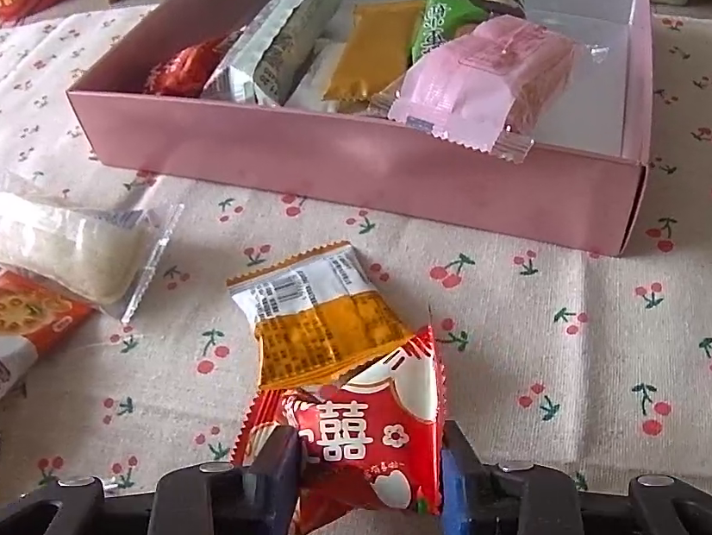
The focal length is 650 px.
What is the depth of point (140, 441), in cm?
20.2
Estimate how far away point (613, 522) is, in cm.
8.1
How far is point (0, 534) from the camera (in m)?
0.070
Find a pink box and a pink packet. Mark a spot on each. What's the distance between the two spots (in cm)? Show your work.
Pink box: pixel (577, 192), depth: about 21.5 cm
Pink packet: pixel (482, 91), depth: about 19.5 cm
Offset across the image: about 4.7 cm
Depth offset = 21.5 - 19.5 = 2.0 cm
Distance = sqrt(offset across the image^2 + depth offset^2) = sqrt(4.7^2 + 2.0^2) = 5.1 cm
